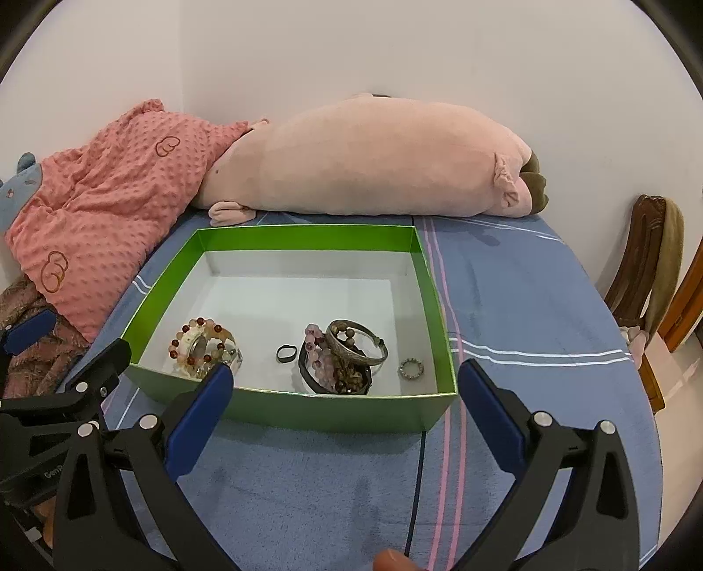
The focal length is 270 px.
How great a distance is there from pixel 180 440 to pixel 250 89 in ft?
2.441

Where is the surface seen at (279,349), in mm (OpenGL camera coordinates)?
(-67, -63, -258)

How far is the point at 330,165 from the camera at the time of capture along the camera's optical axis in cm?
39.5

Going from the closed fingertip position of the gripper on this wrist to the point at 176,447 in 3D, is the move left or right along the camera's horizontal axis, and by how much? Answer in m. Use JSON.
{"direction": "left", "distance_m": 0.052}

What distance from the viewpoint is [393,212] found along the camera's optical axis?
44.3cm

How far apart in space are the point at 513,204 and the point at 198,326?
0.473 metres

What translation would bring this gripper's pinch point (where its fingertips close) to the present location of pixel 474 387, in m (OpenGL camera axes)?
(0.049, -0.003, 0.037)

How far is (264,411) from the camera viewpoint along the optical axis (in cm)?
17.4

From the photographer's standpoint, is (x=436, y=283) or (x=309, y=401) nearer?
(x=309, y=401)

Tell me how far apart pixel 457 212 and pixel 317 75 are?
0.458m

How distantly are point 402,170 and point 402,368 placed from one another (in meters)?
0.295

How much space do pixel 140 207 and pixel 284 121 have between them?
1.065ft

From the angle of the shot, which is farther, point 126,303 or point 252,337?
point 126,303

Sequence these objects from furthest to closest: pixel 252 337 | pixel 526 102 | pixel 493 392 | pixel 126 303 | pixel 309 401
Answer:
pixel 526 102 → pixel 126 303 → pixel 252 337 → pixel 309 401 → pixel 493 392

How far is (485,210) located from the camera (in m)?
0.439

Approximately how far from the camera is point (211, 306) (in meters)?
0.303

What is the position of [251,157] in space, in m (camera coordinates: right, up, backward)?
(-0.174, 0.233, -0.430)

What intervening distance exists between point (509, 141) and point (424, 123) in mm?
174

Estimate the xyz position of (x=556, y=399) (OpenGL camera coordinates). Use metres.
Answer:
(0.214, -0.116, -0.197)

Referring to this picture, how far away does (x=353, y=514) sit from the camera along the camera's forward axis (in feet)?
0.474

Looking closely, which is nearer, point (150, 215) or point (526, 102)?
point (150, 215)

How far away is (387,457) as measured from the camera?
7.10 inches

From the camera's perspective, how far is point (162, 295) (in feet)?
0.787

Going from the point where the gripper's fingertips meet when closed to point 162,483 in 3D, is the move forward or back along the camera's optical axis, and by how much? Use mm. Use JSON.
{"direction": "back", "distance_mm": 89}

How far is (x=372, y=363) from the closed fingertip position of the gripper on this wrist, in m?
0.101

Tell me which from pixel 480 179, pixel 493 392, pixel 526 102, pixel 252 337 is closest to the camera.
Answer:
pixel 493 392

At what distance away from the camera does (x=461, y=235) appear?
0.427 meters
